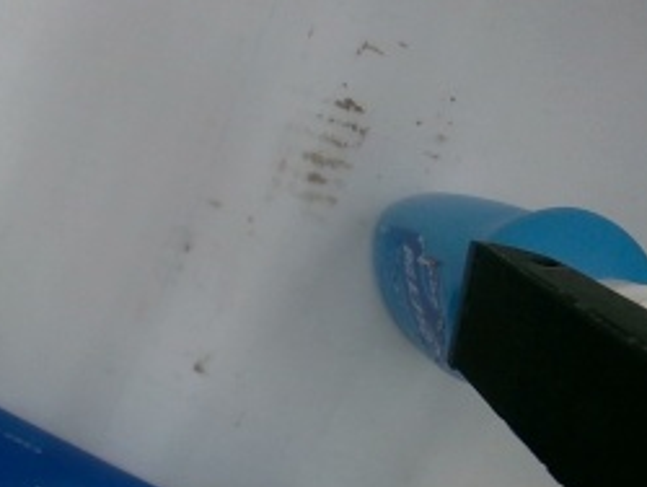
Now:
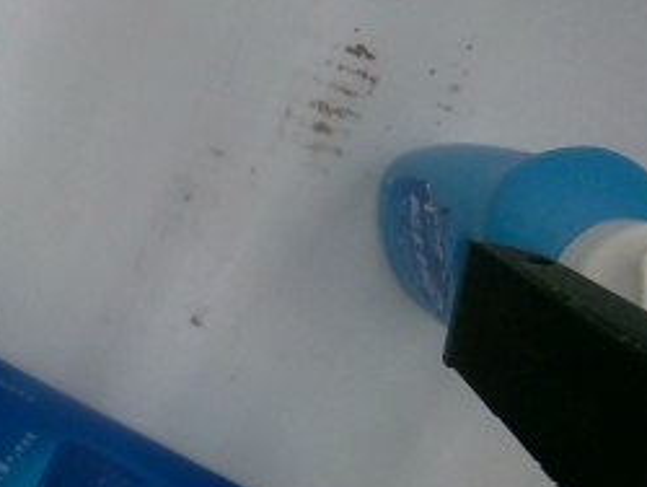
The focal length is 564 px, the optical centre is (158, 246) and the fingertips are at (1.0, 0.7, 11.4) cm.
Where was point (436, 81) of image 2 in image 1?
[422, 132]
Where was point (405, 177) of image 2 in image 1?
[398, 227]
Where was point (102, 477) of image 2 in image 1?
out of view
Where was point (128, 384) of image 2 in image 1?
[133, 432]
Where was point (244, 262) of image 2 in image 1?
[244, 310]
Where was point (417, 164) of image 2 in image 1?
[410, 213]
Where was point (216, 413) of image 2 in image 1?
[221, 459]
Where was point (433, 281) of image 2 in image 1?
[430, 328]
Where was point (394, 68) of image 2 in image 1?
[382, 120]
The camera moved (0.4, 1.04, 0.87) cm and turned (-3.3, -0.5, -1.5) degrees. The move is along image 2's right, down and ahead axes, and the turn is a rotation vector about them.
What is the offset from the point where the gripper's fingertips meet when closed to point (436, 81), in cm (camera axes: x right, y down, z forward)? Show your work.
Same point in image 1: (422, 132)
Lens distortion: small
Corrected for the turn = (422, 132) rotated by (3.3, 0.5, 1.5) degrees = (435, 104)
Disparity in y = 104 − 81 = 23 px
Pixels from centre = 104 − 246 = -142 px
Depth = (focal length × move down − pixels from centre × move ahead) ÷ disparity = (564 × 1.04 − (-142) × 0.87) ÷ 23 = (586.56 − (-123.54)) ÷ 23 = 710.1 ÷ 23 = 30.9 cm
Right of the camera = (x − centre x) × depth ÷ focal length = (436 − 158) × 30.9 ÷ 564 = 15.2 cm
Down from the camera = (y − centre y) × depth ÷ focal length = (81 − 246) × 30.9 ÷ 564 = -9.0 cm
Offset = (right, down, depth) − fingertips = (15.2, -9.0, 30.9) − (1.0, 0.7, 11.4) = (14.2, -9.7, 19.5) cm
Between the fingers? no
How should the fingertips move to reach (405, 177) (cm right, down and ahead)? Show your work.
Same point in image 1: (398, 227)
Lens distortion: small
Corrected for the turn = (398, 227) rotated by (3.3, 0.5, 1.5) degrees = (405, 201)
Disparity in y = 201 − 177 = 24 px
Pixels from centre = 201 − 246 = -45 px
Depth = (focal length × move down − pixels from centre × move ahead) ÷ disparity = (564 × 1.04 − (-45) × 0.87) ÷ 24 = (586.56 − (-39.15)) ÷ 24 = 625.71 ÷ 24 = 26.1 cm
Right of the camera = (x − centre x) × depth ÷ focal length = (405 − 158) × 26.1 ÷ 564 = 11.4 cm
Down from the camera = (y − centre y) × depth ÷ focal length = (177 − 246) × 26.1 ÷ 564 = -3.2 cm
Offset = (right, down, depth) − fingertips = (11.4, -3.2, 26.1) − (1.0, 0.7, 11.4) = (10.4, -3.9, 14.7) cm
Between the fingers? no
